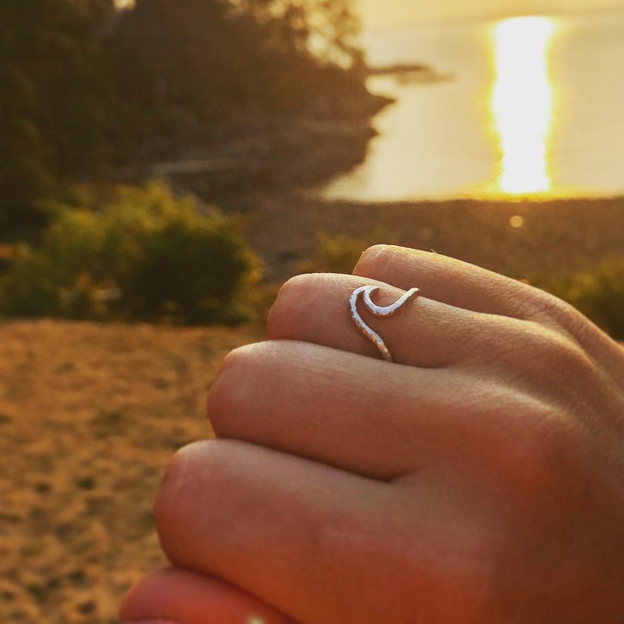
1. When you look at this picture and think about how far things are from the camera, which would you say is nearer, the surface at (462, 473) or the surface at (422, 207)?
the surface at (462, 473)
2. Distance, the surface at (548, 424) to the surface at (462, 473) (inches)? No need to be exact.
about 1in
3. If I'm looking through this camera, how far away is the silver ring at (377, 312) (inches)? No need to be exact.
about 9in
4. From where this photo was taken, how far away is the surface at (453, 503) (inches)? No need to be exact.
about 8in
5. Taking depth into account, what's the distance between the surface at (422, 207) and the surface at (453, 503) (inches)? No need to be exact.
about 5in
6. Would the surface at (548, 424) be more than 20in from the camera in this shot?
no
